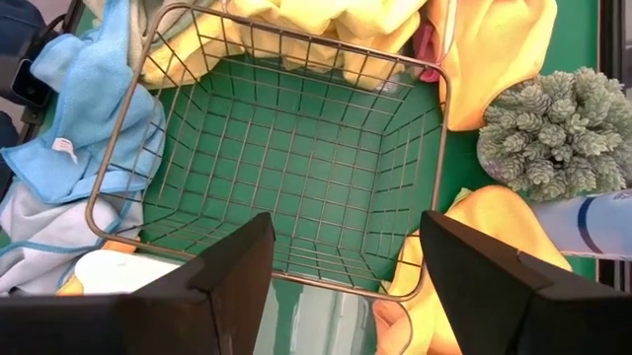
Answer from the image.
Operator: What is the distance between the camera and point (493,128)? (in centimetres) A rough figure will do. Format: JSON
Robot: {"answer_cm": 35}
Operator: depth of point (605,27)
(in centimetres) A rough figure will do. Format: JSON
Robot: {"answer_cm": 48}
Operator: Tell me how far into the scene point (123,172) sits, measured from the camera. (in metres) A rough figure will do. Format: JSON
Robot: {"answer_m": 0.35}
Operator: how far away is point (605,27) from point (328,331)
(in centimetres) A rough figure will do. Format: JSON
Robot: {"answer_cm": 60}
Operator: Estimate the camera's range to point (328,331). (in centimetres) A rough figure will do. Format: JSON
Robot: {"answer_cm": 37}
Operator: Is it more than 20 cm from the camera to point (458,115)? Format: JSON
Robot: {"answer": true}
